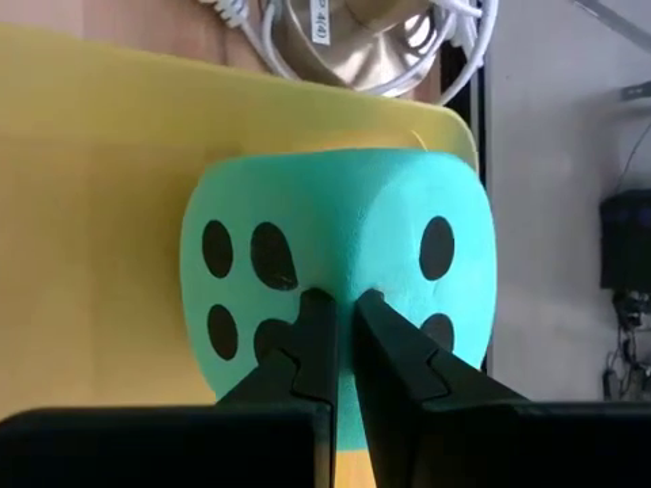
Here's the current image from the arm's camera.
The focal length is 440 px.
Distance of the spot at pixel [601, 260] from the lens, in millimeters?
2294 millimeters

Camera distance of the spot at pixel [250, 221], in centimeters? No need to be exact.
12 centimeters

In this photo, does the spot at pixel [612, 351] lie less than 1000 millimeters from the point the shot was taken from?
no

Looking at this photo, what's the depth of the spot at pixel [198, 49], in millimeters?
173 millimeters

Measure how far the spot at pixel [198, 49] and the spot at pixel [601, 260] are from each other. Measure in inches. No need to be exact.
102 inches

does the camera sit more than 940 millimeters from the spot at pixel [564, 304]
yes

